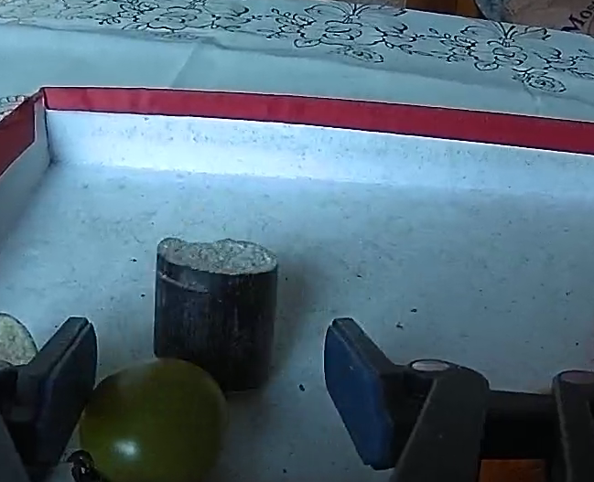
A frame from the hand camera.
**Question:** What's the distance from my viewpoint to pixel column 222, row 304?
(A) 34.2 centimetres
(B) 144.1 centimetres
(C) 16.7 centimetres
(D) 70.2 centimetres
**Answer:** C

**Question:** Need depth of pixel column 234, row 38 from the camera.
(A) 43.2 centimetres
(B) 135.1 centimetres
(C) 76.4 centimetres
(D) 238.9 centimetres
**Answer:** A

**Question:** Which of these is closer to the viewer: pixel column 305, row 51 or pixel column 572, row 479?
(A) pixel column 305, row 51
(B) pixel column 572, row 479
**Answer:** B

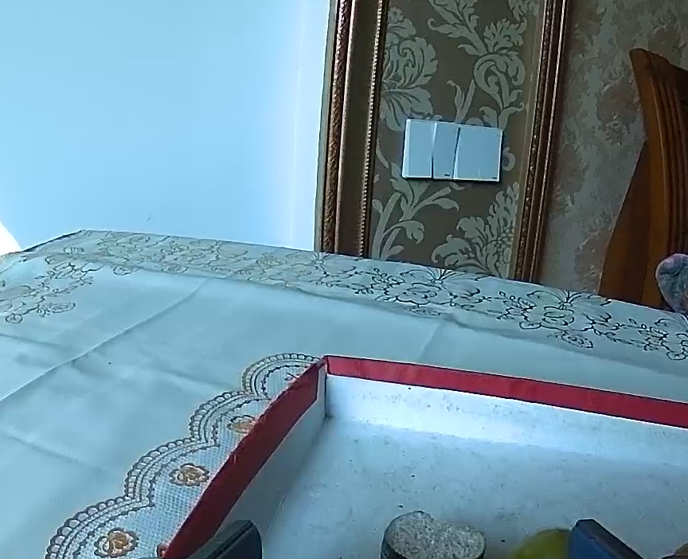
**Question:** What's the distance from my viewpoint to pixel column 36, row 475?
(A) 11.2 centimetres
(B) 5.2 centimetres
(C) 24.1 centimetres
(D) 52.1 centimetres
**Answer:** C

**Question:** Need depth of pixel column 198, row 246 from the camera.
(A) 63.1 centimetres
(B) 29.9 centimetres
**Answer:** A

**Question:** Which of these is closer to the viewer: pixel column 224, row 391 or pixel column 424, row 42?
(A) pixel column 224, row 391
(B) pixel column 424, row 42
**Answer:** A

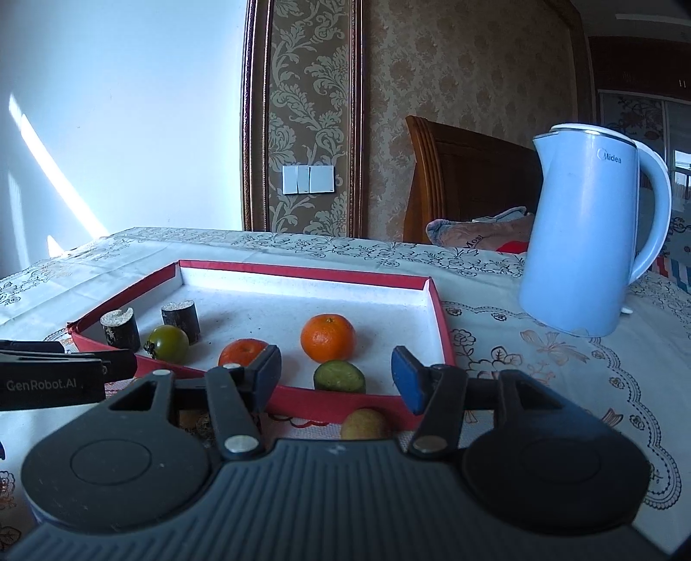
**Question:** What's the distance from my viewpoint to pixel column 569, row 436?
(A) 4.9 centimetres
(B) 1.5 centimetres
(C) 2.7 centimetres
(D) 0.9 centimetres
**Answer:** A

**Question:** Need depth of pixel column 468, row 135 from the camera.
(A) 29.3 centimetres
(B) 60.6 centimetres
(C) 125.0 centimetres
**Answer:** C

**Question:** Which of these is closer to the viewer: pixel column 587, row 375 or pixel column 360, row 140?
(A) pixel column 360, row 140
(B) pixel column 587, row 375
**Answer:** B

